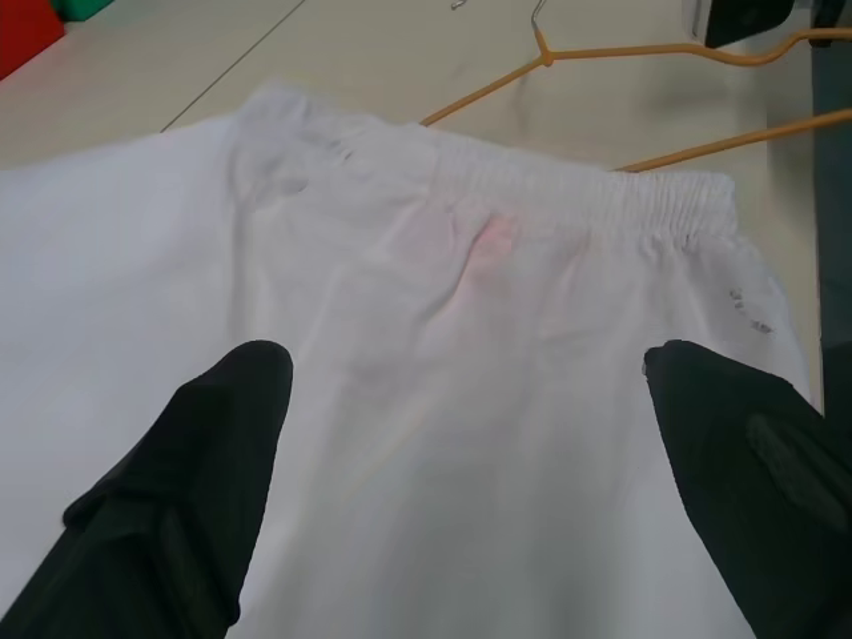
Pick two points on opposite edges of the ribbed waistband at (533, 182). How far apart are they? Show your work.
Actual size ≈ 24.0 cm
Edge pixels: (288, 134), (736, 223)
Size in the image = sqrt((736 - 288)^2 + (223 - 134)^2) = 457 px
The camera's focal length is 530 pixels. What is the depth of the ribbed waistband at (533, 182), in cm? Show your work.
Depth = focal length * actual size / size in the image = 530 * 24.0 / 457 = 27.8 cm
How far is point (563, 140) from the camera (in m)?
0.284
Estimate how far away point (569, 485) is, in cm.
17.0
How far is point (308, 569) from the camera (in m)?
0.162
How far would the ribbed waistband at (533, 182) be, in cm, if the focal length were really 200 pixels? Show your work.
Depth = focal length * actual size / size in the image = 200 * 24.0 / 457 = 10.5 cm
